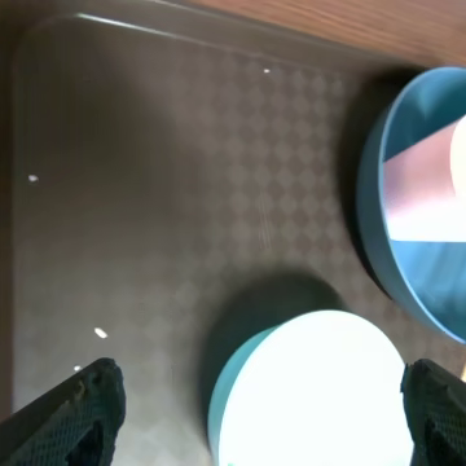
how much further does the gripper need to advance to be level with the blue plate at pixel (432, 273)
Approx. 210 millimeters
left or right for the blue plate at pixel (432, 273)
Right
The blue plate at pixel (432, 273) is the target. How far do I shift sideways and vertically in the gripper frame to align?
Right by 134 millimeters; down by 100 millimeters
